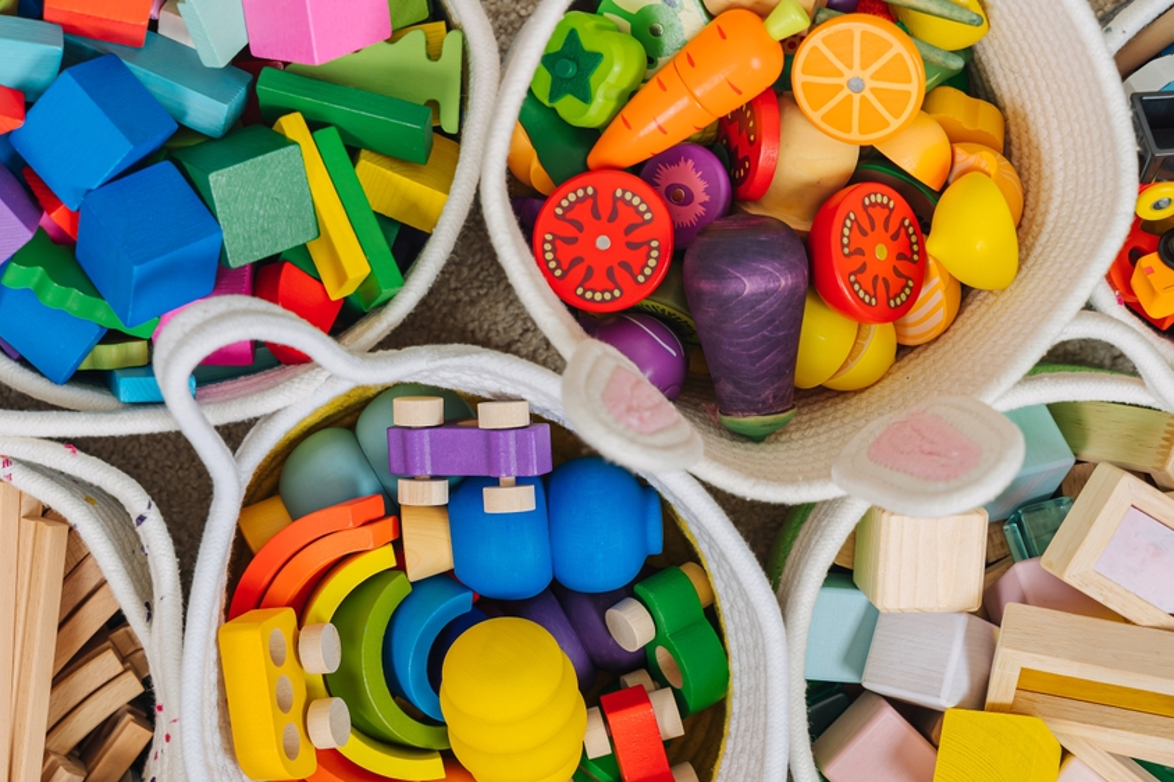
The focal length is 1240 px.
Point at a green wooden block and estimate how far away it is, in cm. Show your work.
Position in the image: (360, 221)
Edges: (326, 127), (388, 298)
Apparent span = sqrt((388 - 326)^2 + (298 - 127)^2) = 182 px
Physical span ≈ 6.9 cm
Distance = focal length * physical span / apparent span = 1240 * 6.9 / 182 = 47.0 cm
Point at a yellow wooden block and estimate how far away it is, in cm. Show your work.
Position in the image: (330, 219)
Edges: (294, 113), (351, 292)
Apparent span = sqrt((351 - 294)^2 + (292 - 113)^2) = 188 px
Physical span ≈ 7.1 cm
Distance = focal length * physical span / apparent span = 1240 * 7.1 / 188 = 46.8 cm
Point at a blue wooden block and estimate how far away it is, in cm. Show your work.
Position in the image: (177, 81)
Edges: (70, 35), (241, 109)
Apparent span = sqrt((241 - 70)^2 + (109 - 35)^2) = 186 px
Physical span ≈ 6.9 cm
Distance = focal length * physical span / apparent span = 1240 * 6.9 / 186 = 46.0 cm
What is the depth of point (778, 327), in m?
0.450
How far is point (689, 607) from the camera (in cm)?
49.9
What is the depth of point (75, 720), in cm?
51.0
